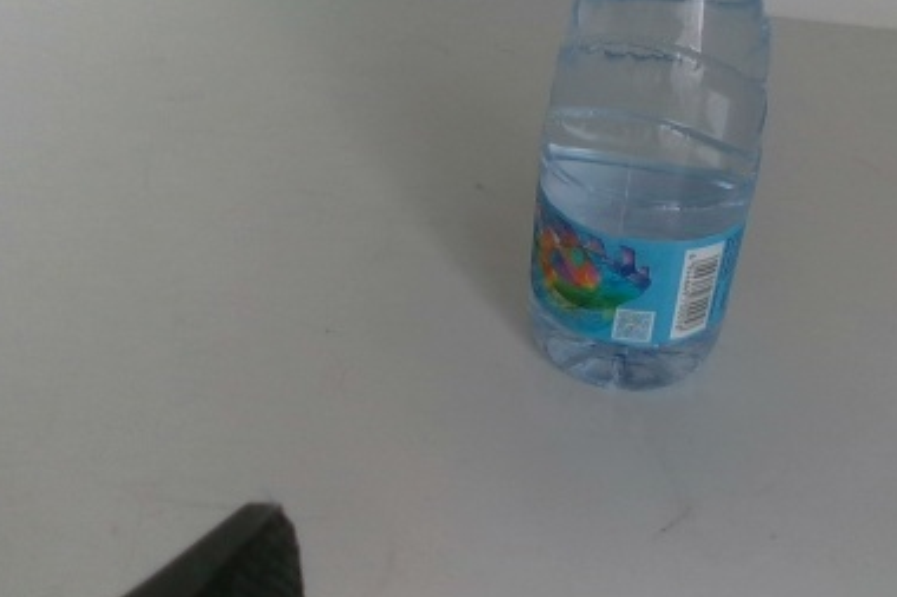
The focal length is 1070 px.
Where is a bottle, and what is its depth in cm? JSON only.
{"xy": [657, 90], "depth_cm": 28.4}
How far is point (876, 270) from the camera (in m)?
0.414
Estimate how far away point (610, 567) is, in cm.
28.6
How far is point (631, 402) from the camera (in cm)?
34.0
